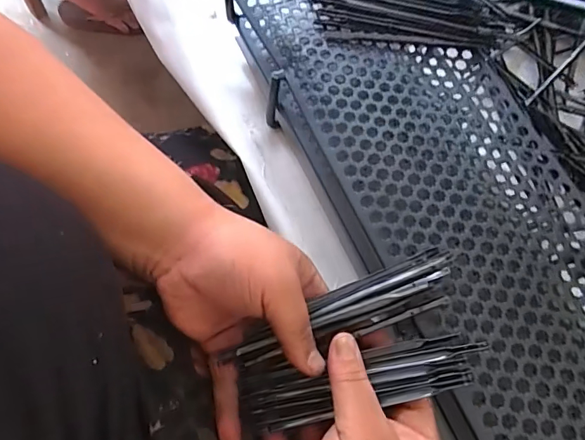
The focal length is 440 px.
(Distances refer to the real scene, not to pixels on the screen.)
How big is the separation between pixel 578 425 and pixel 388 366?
0.107 meters

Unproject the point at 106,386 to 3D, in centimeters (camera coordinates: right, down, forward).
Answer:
(-8.2, 7.2, 19.6)

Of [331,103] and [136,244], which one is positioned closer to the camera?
[136,244]

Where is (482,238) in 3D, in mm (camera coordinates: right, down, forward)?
(121, 11, 282)

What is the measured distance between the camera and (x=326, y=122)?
1.010 feet

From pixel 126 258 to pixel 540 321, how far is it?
25.0 centimetres

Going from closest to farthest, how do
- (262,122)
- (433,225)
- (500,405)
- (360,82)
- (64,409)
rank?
(64,409) → (500,405) → (433,225) → (360,82) → (262,122)

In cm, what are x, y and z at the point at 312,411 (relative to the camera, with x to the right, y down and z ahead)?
(1.1, 11.1, 26.1)

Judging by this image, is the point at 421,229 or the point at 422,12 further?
the point at 422,12

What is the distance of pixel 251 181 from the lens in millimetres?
368

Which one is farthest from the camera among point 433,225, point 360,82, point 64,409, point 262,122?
point 262,122

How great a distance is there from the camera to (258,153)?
382 millimetres

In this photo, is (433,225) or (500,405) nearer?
(500,405)

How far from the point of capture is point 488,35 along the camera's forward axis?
31.9 centimetres

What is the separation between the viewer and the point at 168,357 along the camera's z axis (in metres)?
0.268

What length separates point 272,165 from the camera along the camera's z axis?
37.8 centimetres

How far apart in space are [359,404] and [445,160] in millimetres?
166

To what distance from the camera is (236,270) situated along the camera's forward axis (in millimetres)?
238

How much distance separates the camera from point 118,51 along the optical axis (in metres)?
1.034

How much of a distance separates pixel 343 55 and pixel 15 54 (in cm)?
21.6

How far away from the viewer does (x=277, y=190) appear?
36.5cm

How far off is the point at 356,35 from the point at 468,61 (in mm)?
85

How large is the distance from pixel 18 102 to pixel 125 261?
11.2 cm
